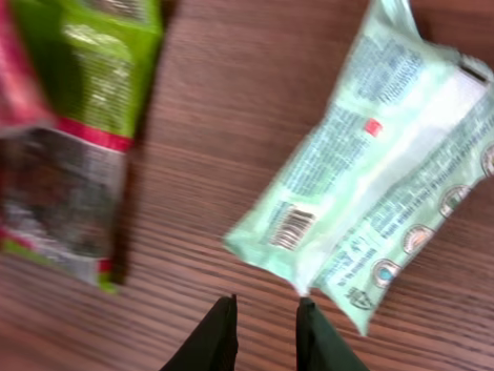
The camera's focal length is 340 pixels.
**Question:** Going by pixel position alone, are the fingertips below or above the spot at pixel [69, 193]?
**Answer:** The fingertips appear below the spot at pixel [69, 193] in the picture.

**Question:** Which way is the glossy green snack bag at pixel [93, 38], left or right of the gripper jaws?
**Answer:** Left for the glossy green snack bag at pixel [93, 38].

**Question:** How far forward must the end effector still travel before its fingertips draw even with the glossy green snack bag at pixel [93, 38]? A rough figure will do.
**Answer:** The glossy green snack bag at pixel [93, 38] is 12 centimeters ahead.

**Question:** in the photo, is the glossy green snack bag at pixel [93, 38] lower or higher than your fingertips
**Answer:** The glossy green snack bag at pixel [93, 38] is higher in the photo.

